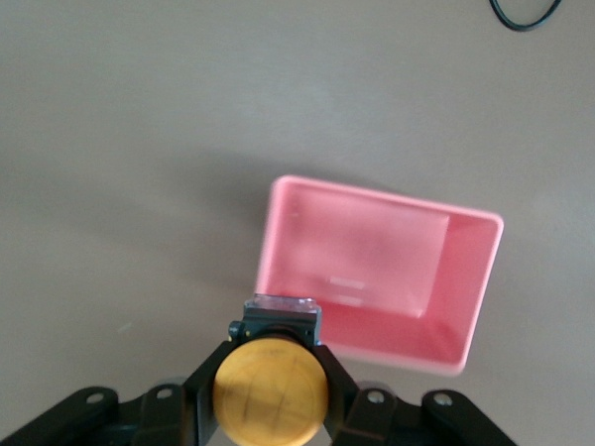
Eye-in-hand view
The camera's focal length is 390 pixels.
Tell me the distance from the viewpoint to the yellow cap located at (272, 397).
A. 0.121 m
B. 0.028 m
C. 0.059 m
A. 0.121 m

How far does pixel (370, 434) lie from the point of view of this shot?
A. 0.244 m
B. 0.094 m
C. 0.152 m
B. 0.094 m

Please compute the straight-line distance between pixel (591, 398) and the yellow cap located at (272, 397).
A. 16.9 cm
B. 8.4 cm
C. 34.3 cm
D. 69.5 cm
C. 34.3 cm

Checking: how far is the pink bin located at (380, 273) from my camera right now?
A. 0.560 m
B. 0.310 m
B. 0.310 m

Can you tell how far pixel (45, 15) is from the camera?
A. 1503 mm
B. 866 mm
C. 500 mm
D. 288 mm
D. 288 mm

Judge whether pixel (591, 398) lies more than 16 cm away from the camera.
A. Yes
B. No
A. Yes

